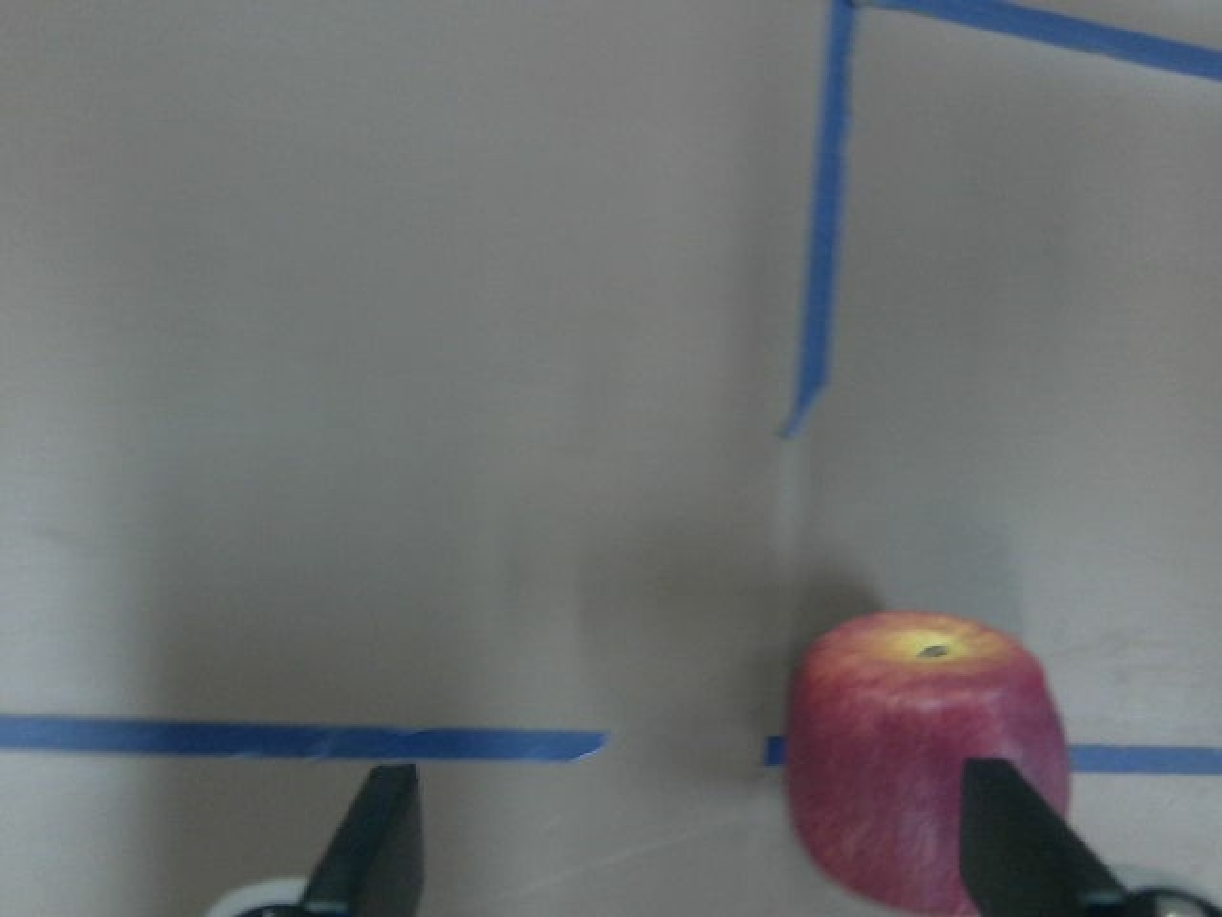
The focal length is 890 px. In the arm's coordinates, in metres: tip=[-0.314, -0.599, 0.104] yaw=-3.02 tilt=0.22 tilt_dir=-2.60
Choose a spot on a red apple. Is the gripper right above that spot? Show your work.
Red apple: pixel (905, 696)
Going straight down, the gripper lands at: (588, 645)
Gap right in the image ≈ 0.070 m
Gap up in the image ≈ -0.003 m
Image right, in the arm's axes = (cos(yaw), sin(yaw)) = (cos(-3.02), sin(-3.02)) = (-0.993, -0.121)
Image up, in the arm's axes = (-sin(yaw), cos(yaw)) = (0.121, -0.993)
Move = gap right * image right + gap up * image up = 0.070 * (-0.993, -0.121) + (-0.003) * (0.121, -0.993) = (-0.070, -0.005) m
Target = tip + move = (-0.314, -0.599) + (-0.070, -0.005) = (-0.384, -0.604) m
Distance to move = sqrt((-0.070)^2 + (-0.005)^2) = 0.070 m
Lined up (within 0.02 m)? 0.070 >= 0.02, so no
